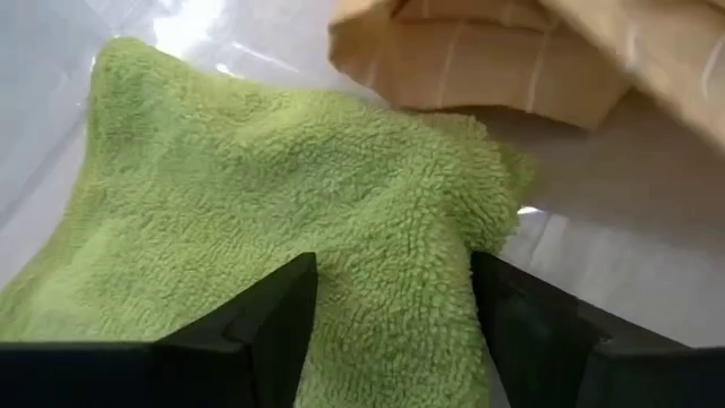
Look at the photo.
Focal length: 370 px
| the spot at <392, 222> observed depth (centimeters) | 10.0 |
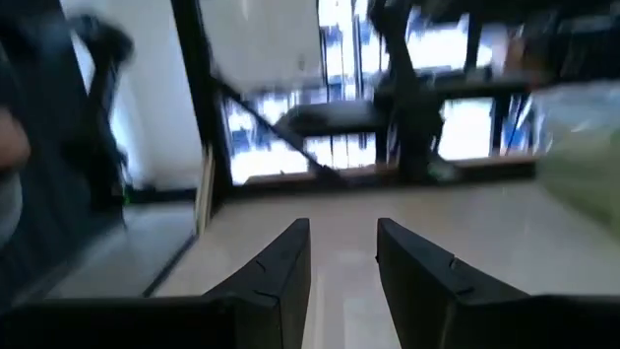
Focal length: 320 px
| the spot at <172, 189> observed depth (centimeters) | 67.9 |
